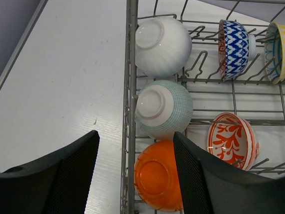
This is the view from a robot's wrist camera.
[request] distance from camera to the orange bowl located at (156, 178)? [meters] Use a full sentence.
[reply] The z-distance from the camera to the orange bowl located at (156, 178) is 0.286 m.
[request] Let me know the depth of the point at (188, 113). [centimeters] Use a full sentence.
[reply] In this image, the depth of the point at (188, 113) is roughly 31.8 cm.
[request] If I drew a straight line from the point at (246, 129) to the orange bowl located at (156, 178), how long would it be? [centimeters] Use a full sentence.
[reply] The distance of the point at (246, 129) from the orange bowl located at (156, 178) is about 16.1 cm.
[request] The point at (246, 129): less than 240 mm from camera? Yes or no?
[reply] no
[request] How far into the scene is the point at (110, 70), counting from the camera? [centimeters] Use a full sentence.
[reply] Looking through the camera, the point at (110, 70) is about 45.0 cm away.
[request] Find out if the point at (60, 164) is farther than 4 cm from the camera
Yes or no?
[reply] yes
